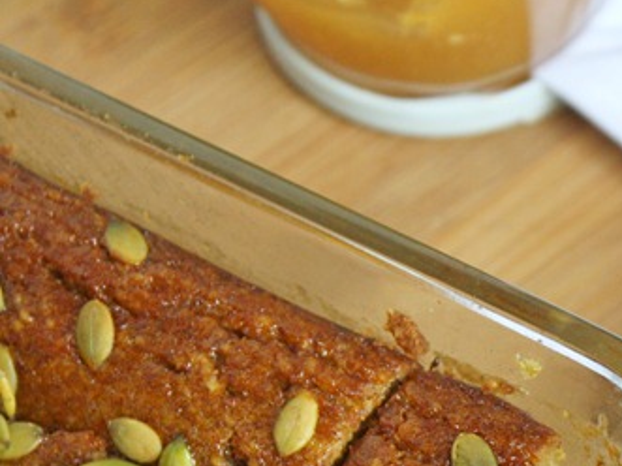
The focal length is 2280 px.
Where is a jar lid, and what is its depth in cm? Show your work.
Location: (399, 106)
Opposite edges: (267, 49), (542, 117)
Span in pixels = √((542 - 267)² + (117 - 49)²) = 283 px
True span ≈ 6.3 cm
Depth = focal length · true span / span in pixels = 2280 · 6.3 / 283 = 50.8 cm
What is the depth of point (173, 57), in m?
0.526
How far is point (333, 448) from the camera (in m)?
0.391
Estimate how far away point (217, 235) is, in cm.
41.3
